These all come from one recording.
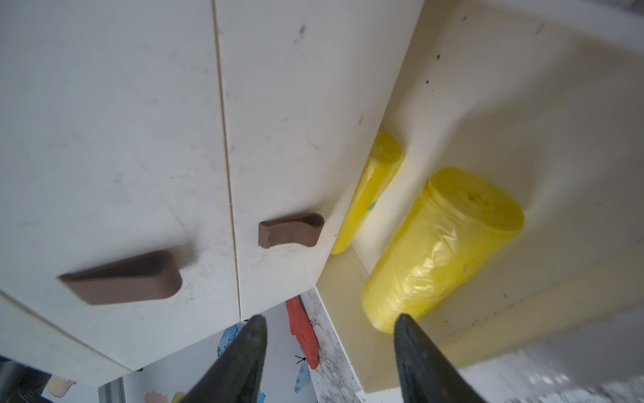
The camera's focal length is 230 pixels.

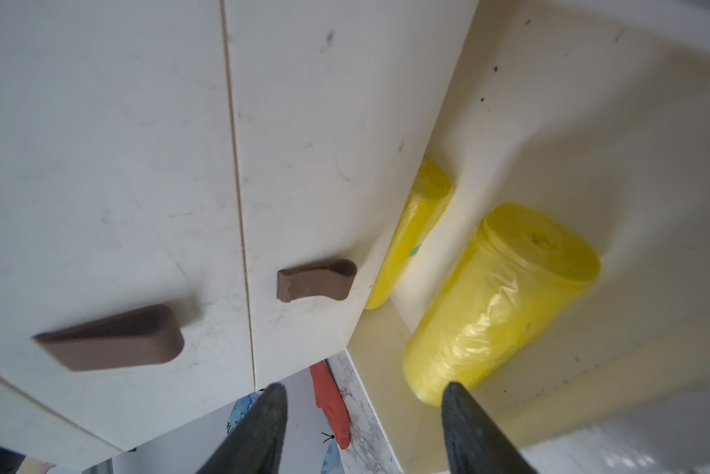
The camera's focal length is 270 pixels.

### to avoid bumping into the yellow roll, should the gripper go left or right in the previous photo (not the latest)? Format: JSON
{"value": "left"}

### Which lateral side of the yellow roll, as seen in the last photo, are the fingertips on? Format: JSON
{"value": "left"}

